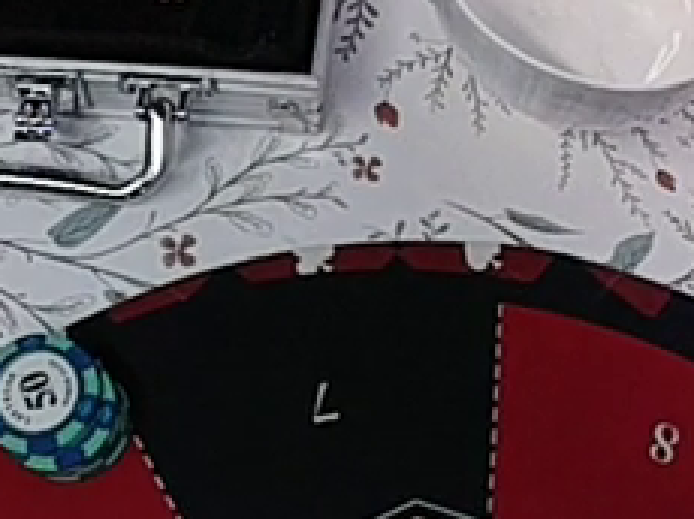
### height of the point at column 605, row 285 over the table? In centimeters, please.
Its height is 0.0 cm.

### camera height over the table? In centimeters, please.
It's 31.7 cm up.

